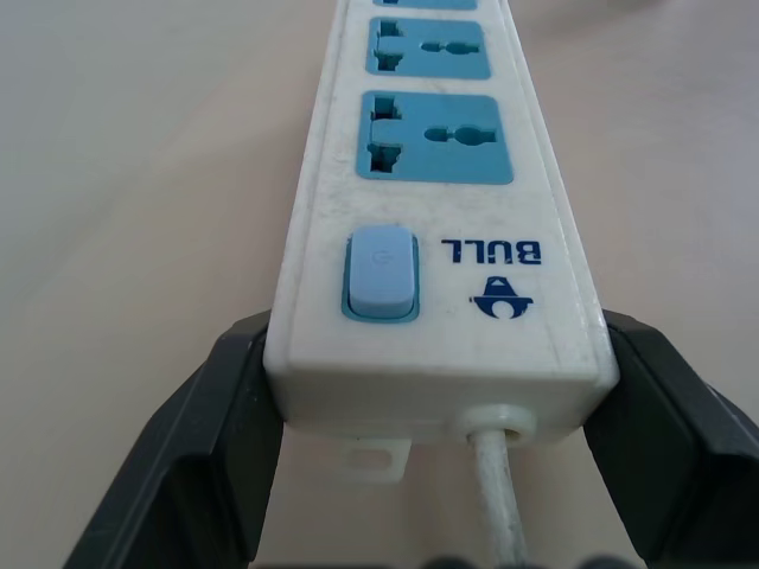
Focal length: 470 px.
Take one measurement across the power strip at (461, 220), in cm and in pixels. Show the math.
Actual size ≈ 5.5 cm
Endpoints: (292, 215), (573, 224)
Apparent size = sqrt((573 - 292)^2 + (224 - 215)^2) = 281 px
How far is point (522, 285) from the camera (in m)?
0.082
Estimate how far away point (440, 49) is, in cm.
13.2
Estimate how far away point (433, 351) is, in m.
0.072
